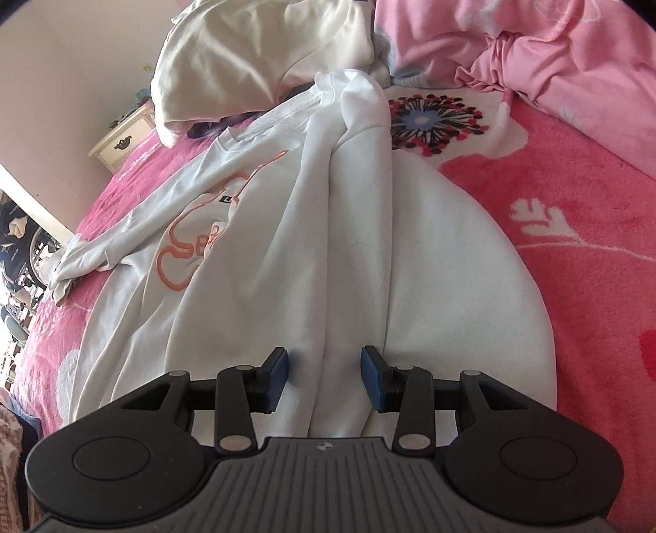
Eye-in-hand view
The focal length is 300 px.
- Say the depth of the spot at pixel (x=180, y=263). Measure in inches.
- Estimated at 9.8 in.
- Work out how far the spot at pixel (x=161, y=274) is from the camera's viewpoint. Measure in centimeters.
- Around 24.8 cm.
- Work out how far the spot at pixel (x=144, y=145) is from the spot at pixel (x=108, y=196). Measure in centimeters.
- ~20.3 cm
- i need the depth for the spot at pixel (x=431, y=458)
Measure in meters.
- It's roughly 0.053 m from the lens.
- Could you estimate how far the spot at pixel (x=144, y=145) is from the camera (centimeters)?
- Approximately 66.4 cm.
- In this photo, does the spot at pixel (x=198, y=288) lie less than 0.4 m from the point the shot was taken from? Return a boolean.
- True
